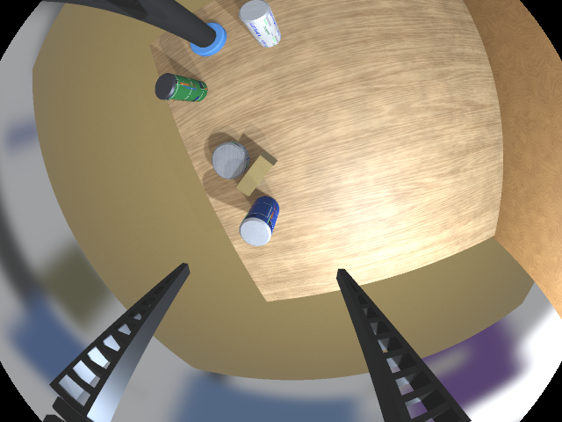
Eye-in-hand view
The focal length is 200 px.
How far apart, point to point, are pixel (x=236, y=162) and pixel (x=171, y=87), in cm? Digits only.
21.2
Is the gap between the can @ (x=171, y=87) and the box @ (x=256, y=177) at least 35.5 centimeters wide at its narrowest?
no
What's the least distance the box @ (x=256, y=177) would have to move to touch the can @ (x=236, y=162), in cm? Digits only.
0.9
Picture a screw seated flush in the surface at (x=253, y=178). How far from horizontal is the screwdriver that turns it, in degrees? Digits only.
90
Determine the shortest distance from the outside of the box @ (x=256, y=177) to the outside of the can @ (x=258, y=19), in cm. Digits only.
24.2
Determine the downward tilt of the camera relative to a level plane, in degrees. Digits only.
63
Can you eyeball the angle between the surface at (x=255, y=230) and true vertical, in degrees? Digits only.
90
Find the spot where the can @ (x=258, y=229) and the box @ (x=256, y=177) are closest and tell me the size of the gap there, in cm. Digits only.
2.4
